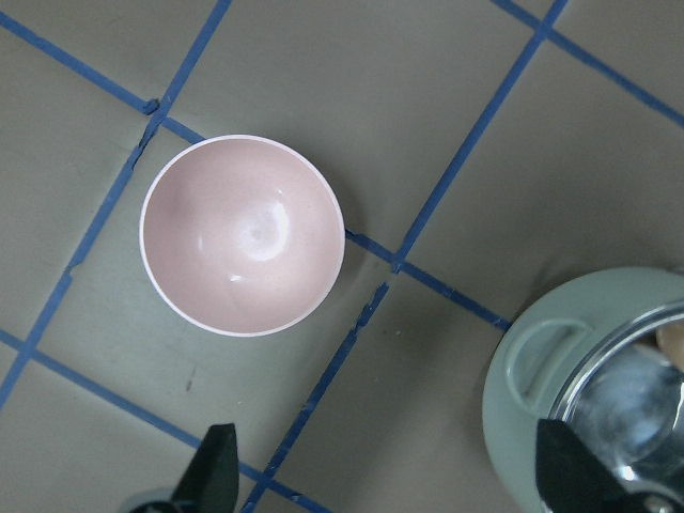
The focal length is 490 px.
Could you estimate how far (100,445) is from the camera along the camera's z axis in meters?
0.476

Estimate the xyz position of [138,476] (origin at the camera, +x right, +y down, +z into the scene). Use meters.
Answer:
(-0.203, 0.215, 0.480)

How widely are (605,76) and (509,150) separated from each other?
4.16 inches

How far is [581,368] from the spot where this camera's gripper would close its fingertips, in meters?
0.232

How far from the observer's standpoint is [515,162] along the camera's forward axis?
447 millimetres

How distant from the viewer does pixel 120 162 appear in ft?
1.464

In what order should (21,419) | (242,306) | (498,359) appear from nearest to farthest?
1. (242,306)
2. (498,359)
3. (21,419)

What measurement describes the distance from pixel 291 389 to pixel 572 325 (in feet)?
0.841

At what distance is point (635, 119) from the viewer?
44.2 centimetres

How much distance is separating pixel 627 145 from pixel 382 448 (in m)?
0.362

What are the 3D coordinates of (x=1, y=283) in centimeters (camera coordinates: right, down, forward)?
(-32.1, 2.6, 45.8)

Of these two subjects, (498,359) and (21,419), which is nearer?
(498,359)

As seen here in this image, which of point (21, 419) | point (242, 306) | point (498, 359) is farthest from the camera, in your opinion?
point (21, 419)

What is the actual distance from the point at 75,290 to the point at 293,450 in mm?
255

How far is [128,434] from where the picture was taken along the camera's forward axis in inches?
18.71

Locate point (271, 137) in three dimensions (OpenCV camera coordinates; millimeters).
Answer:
(-67, -106, 444)

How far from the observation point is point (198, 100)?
0.440 metres

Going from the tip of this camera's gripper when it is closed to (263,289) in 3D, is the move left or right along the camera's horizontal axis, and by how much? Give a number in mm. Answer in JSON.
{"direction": "left", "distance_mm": 84}

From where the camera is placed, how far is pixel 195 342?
0.465m

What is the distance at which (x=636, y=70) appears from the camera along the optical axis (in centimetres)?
43.8

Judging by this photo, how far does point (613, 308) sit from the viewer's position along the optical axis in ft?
1.140

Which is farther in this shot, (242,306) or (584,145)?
(584,145)

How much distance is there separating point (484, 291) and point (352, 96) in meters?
0.215

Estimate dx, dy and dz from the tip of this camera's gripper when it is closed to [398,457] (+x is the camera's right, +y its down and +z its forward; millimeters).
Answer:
(38, 138, 319)

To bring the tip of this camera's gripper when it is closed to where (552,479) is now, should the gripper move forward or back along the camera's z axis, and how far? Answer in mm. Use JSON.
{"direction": "back", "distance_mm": 25}

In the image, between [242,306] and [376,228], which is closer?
[242,306]

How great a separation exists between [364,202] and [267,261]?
103 mm
